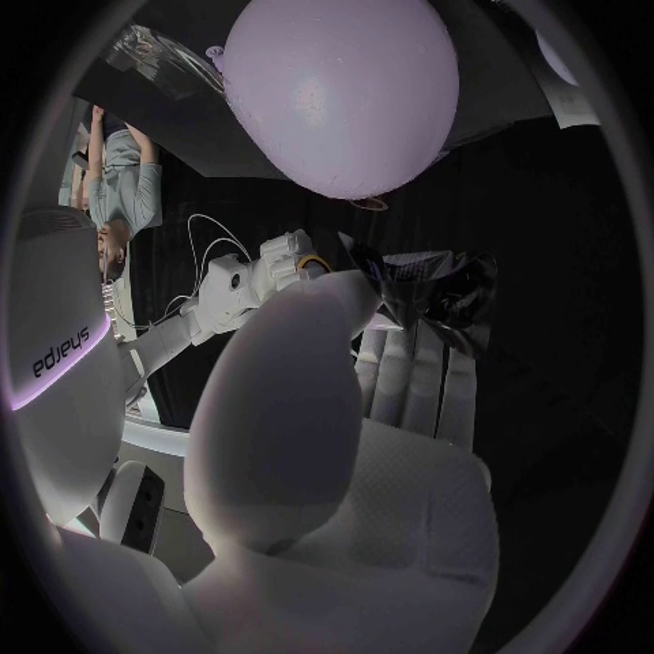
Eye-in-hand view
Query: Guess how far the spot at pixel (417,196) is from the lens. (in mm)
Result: Around 714 mm
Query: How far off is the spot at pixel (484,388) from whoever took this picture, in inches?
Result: Around 17.6 in
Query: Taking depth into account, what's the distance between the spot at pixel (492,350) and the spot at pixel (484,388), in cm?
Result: Around 10.0 cm
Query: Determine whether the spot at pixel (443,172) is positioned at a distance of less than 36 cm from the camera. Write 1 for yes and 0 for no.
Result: 0
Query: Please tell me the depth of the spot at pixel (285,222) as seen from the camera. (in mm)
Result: Around 1031 mm
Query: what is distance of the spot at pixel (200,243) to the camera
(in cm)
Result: Around 85.9 cm
